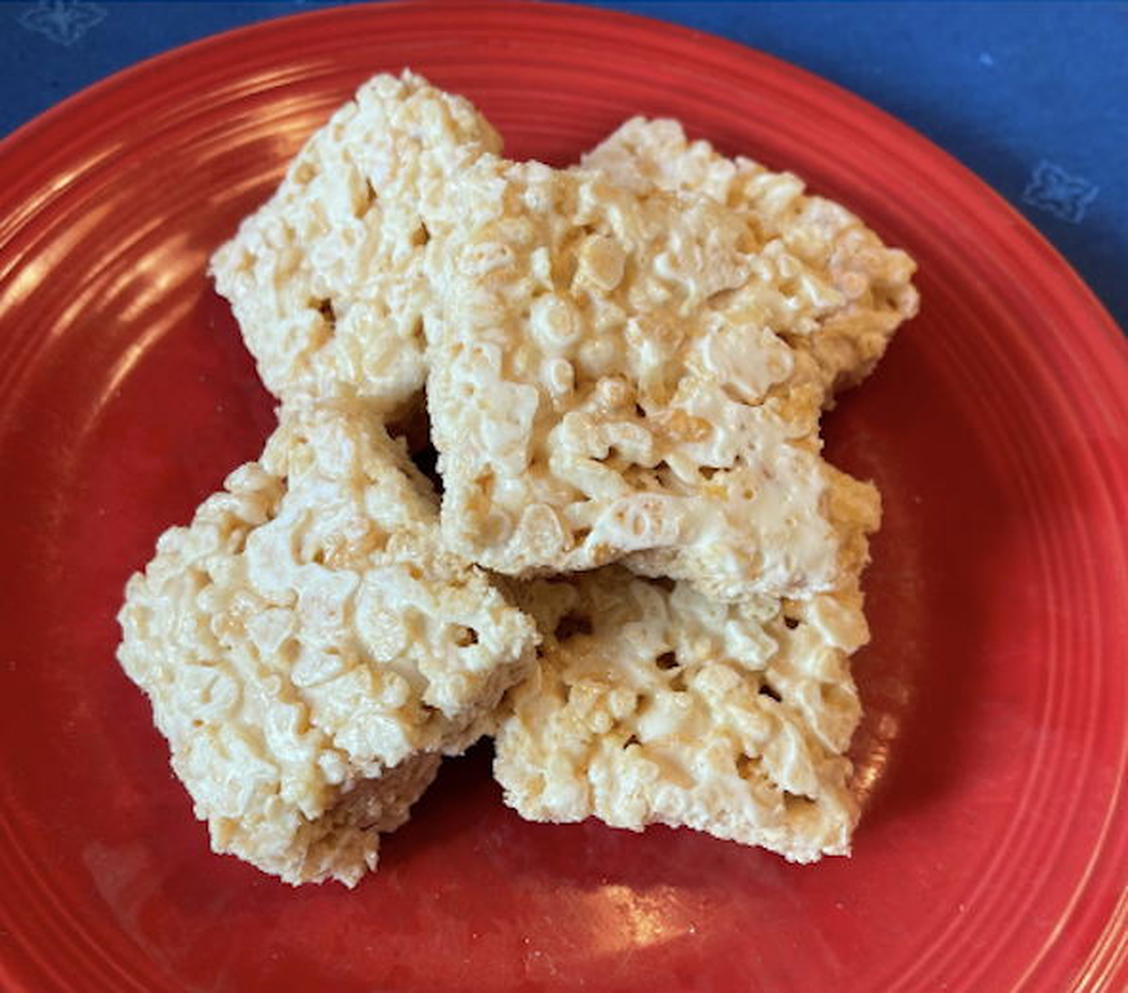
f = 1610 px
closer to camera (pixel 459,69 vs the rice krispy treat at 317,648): rice krispy treat at 317,648
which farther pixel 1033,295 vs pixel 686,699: pixel 1033,295
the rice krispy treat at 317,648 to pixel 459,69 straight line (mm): 141
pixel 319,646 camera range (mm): 267
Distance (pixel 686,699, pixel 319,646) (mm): 64
